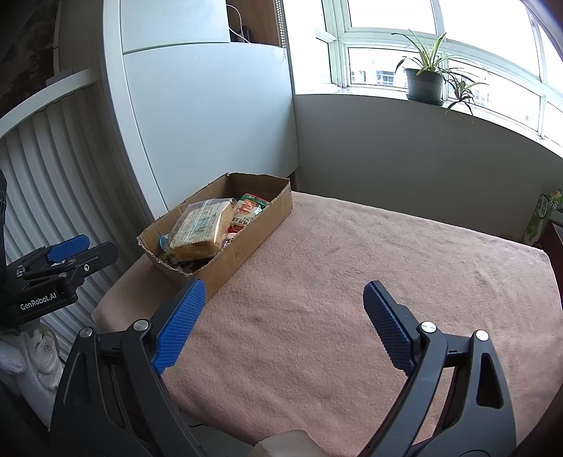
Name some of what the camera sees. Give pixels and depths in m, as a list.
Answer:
- plant [424, 77]: 0.467 m
- box [242, 253]: 0.309 m
- bread [200, 229]: 0.289 m
- cloth [352, 281]: 0.273 m

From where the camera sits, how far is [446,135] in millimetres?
533

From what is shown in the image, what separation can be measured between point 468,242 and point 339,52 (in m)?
1.374

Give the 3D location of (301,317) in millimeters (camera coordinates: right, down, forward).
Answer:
(22, 112, 238)

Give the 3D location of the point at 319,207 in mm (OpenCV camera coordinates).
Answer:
(71, -28, 414)

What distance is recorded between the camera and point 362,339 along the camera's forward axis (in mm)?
203

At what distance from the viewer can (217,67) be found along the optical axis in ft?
1.361

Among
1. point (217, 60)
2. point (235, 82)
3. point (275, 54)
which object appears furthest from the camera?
point (275, 54)

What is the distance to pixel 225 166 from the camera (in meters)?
0.545

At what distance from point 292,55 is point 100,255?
0.856m

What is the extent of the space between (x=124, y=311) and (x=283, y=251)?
28.0 centimetres

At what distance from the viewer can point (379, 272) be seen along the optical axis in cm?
27.5

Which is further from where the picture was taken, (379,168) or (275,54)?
(379,168)

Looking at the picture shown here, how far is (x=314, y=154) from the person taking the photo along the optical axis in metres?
0.845

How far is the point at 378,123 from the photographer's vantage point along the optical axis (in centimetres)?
64.8

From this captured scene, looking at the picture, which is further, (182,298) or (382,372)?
(382,372)

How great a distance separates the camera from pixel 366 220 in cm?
36.8

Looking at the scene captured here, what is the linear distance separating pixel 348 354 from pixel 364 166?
0.715m
